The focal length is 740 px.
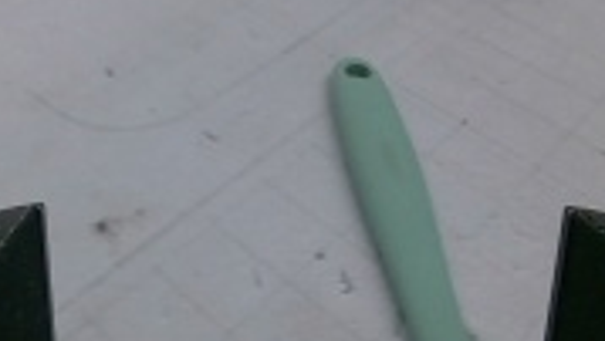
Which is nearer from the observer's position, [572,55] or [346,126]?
[346,126]

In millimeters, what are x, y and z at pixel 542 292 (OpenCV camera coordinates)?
(57, 29, 179)

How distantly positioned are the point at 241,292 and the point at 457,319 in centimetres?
4.9

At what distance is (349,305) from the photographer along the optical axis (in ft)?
0.552

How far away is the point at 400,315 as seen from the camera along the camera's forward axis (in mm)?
169

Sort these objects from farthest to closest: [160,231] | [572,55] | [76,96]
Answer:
[572,55] → [76,96] → [160,231]

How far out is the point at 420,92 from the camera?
22.5cm

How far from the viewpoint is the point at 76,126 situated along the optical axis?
0.195m

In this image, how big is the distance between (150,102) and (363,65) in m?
0.064

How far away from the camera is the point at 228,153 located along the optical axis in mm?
196

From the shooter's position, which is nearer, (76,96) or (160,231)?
(160,231)

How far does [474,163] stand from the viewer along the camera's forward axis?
0.679 ft

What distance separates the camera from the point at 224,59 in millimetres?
224

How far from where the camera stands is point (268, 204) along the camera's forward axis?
18.6 centimetres

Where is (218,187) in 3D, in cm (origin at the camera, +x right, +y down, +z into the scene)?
(-2.2, 0.5, 18.7)

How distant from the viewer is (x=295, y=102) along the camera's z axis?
21.4cm

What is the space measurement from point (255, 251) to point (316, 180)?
2.9 cm

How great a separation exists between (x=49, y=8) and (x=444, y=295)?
151 mm

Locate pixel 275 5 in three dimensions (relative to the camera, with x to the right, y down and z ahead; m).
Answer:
(-0.010, -0.054, 0.247)

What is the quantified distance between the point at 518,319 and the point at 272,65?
10.2 centimetres

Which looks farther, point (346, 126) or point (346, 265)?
point (346, 126)

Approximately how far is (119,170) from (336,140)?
60 mm

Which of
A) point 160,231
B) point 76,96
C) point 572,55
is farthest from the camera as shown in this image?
point 572,55
